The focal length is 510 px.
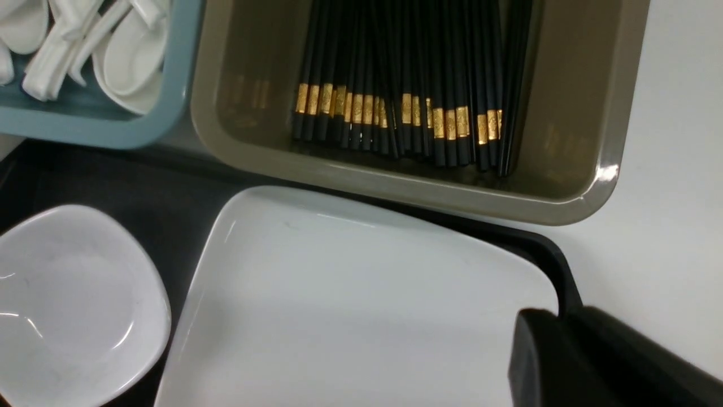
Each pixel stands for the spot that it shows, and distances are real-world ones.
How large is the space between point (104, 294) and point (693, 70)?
430 millimetres

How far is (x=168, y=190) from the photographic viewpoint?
351 millimetres

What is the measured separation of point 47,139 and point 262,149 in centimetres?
11.6

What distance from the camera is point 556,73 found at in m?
0.332

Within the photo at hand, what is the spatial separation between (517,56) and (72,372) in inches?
14.43

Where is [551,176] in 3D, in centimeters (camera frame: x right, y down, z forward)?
(10.8, -2.2, 31.1)

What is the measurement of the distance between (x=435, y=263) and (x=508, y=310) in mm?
58

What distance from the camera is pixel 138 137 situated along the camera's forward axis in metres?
0.271

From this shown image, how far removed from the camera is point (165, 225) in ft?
1.153

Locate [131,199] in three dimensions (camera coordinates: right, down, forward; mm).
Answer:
(-165, -9, 352)

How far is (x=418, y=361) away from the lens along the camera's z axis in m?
0.348

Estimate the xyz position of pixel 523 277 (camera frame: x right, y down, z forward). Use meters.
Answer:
(0.100, 0.043, 0.341)

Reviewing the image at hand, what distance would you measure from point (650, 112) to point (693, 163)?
4.5cm

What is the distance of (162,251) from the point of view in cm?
35.1

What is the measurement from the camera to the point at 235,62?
0.928 ft

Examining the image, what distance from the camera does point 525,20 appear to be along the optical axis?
35.0 cm

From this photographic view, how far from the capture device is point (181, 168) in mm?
351

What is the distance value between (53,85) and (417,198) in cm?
25.2
